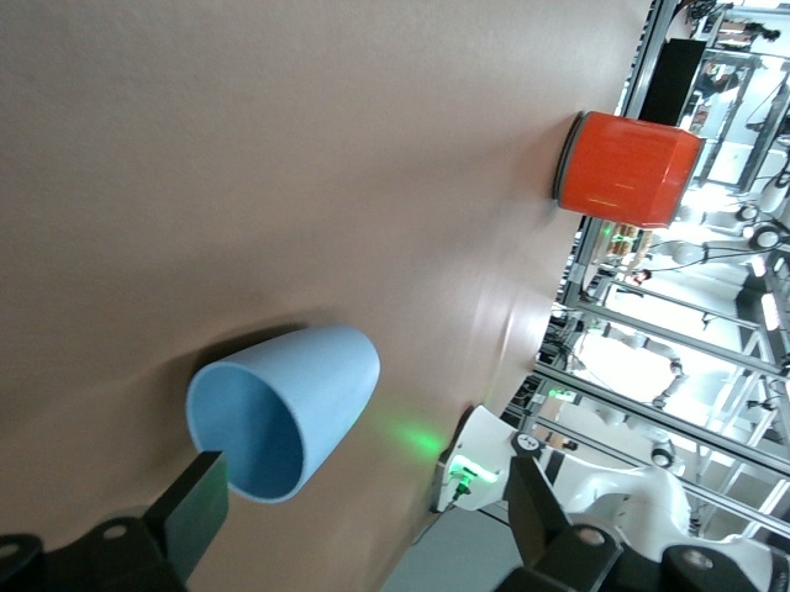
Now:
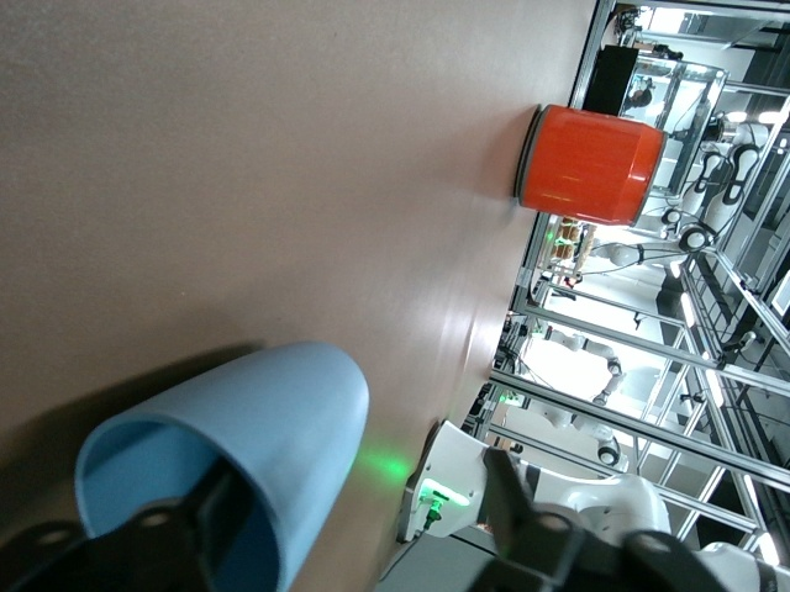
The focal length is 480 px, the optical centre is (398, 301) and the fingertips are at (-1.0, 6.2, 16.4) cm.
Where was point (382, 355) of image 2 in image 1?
[410, 340]
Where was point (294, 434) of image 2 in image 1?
[318, 384]
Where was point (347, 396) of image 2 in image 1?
[360, 365]
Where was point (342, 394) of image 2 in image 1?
[356, 362]
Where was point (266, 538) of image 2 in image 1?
[295, 450]
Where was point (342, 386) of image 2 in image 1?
[357, 357]
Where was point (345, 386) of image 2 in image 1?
[359, 358]
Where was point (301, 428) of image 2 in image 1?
[323, 380]
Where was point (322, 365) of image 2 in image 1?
[344, 343]
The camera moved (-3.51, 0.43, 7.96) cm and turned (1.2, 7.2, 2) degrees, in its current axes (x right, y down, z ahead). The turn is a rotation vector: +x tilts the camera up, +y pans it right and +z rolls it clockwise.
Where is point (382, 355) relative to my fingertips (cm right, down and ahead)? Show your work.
Match in image 1: (410, 340)
Lens distortion: small
Without the rotation = (410, 340) rotated by (-1.2, -7.2, -2) degrees = (351, 351)
Parallax in x = 351 − 382 = -31 px
Pixels from centre = 351 − 398 = -47 px
Depth = (focal length × move right − pixels from centre × move ahead) ÷ parallax = (480 × (-3.51) − (-47) × 7.96) ÷ (-31) = (-1684.8 − (-374.12)) ÷ (-31) = -1310.68 ÷ (-31) = 42.3 cm
Right of the camera = (x − centre x) × depth ÷ focal length = (382 − 398) × 42.3 ÷ 480 = -1.4 cm
Down from the camera = (y − centre y) × depth ÷ focal length = (355 − 301) × 42.3 ÷ 480 = 4.8 cm
From the fingertips = (right, down, depth) − fingertips = (-1.4, 4.8, 42.3) − (-1.0, 6.2, 16.4) = (-0.4, -1.4, 25.9) cm
Between the fingers? no
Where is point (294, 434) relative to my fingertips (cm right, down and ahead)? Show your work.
Match in image 1: (318, 384)
Lens distortion: small
Without the rotation = (318, 384) rotated by (-1.2, -7.2, -2) degrees = (257, 401)
Parallax in x = 257 − 294 = -37 px
Pixels from centre = 257 − 398 = -141 px
Depth = (focal length × move right − pixels from centre × move ahead) ÷ parallax = (480 × (-3.51) − (-141) × 7.96) ÷ (-37) = (-1684.8 − (-1122.36)) ÷ (-37) = -562.44 ÷ (-37) = 15.2 cm
Right of the camera = (x − centre x) × depth ÷ focal length = (294 − 398) × 15.2 ÷ 480 = -3.3 cm
Down from the camera = (y − centre y) × depth ÷ focal length = (434 − 301) × 15.2 ÷ 480 = 4.2 cm
From the fingertips = (right, down, depth) − fingertips = (-3.3, 4.2, 15.2) − (-1.0, 6.2, 16.4) = (-2.3, -2.0, -1.2) cm
Between the fingers? no
